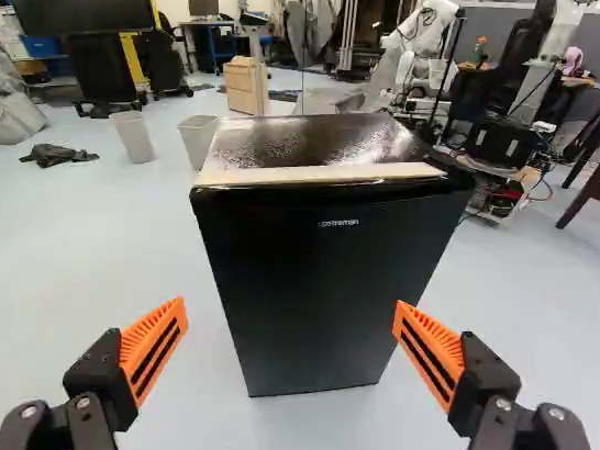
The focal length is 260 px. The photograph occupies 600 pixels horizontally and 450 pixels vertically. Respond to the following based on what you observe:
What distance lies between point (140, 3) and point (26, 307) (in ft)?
10.698

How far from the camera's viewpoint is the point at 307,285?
54.6 centimetres

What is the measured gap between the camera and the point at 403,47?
2.259 meters

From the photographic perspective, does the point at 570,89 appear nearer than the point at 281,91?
Yes

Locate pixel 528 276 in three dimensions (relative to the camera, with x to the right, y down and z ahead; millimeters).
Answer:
(1192, 270, 1368)

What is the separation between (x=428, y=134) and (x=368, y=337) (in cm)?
215.1

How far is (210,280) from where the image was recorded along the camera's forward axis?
4.307 ft

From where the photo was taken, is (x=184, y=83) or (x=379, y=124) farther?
(x=184, y=83)

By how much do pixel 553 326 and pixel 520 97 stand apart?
1.306m

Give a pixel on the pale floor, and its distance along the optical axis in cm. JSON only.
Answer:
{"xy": [52, 270], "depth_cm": 135.9}

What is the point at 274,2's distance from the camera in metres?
6.948

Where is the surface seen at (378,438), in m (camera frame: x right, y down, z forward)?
(0.250, 0.677, 0.776)

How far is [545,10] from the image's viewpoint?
1.796 meters

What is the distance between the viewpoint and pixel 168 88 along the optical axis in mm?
4595

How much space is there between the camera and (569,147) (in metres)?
1.971

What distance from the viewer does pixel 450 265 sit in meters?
1.422

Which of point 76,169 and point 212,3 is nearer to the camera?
point 76,169

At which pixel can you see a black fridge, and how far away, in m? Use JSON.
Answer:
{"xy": [315, 270], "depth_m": 0.520}

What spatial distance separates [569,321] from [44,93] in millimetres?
7840
